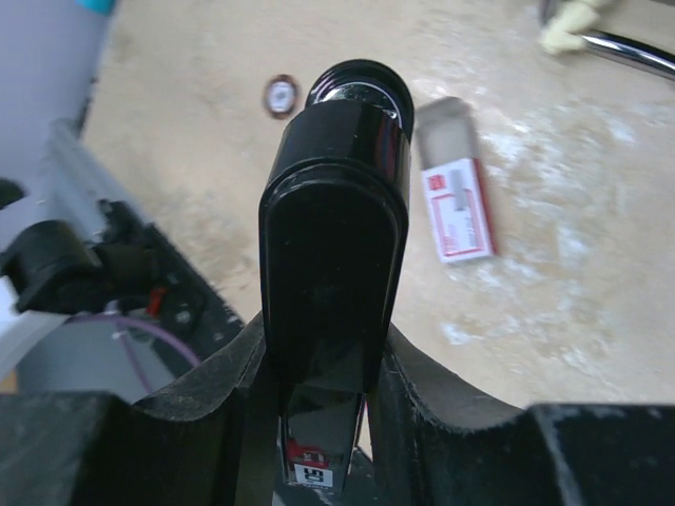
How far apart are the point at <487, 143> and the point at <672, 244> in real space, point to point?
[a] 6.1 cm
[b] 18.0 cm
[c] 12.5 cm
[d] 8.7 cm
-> [c] 12.5 cm
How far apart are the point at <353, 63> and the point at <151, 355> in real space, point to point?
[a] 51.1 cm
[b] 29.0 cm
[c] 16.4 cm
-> [a] 51.1 cm
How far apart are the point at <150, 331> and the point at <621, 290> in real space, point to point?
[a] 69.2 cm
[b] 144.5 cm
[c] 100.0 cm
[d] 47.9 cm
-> [d] 47.9 cm
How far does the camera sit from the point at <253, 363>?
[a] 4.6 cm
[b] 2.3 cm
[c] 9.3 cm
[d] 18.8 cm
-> [c] 9.3 cm
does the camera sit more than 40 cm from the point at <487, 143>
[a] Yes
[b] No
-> [b] No
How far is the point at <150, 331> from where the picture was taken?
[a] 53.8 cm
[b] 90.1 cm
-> [a] 53.8 cm
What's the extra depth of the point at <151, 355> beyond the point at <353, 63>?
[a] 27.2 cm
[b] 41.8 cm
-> [b] 41.8 cm
